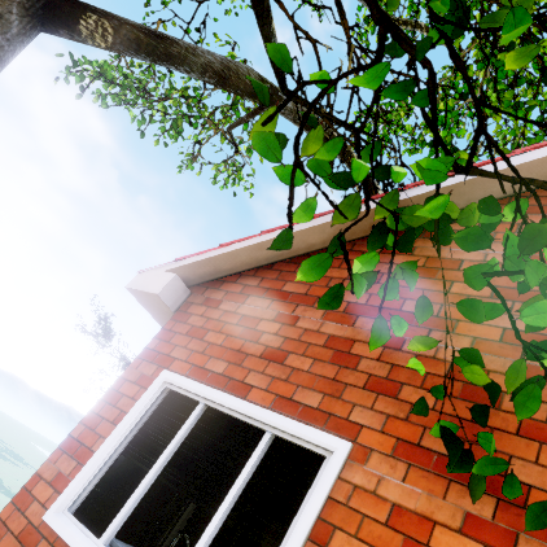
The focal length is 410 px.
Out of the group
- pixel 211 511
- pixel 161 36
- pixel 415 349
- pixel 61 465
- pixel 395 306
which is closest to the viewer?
pixel 415 349

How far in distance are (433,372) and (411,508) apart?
0.90m

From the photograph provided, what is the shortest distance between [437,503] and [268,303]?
7.54ft

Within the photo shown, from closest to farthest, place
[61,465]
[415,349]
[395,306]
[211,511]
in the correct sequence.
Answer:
[415,349] → [211,511] → [395,306] → [61,465]

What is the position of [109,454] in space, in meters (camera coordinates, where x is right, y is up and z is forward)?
(-1.31, -1.48, 3.38)

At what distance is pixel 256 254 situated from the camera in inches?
172

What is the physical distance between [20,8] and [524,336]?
4875 millimetres

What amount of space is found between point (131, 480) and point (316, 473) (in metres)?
2.43

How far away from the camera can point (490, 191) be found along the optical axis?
3.62m

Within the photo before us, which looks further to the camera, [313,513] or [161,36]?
[161,36]

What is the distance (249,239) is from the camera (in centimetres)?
438

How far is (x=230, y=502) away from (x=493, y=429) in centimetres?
171

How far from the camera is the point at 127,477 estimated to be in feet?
13.5

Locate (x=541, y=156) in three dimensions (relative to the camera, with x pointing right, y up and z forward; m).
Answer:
(2.27, 0.98, 3.39)

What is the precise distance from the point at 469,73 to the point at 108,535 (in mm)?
10086

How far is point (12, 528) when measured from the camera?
3234 millimetres

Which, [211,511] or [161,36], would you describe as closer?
[211,511]

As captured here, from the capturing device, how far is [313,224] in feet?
13.4

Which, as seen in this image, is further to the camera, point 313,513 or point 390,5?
point 390,5

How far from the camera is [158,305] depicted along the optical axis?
4.56 metres

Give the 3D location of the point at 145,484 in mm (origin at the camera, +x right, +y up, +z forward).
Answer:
(-925, -1554, 3012)

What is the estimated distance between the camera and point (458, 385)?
2.51 metres

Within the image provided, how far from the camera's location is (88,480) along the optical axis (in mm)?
3272
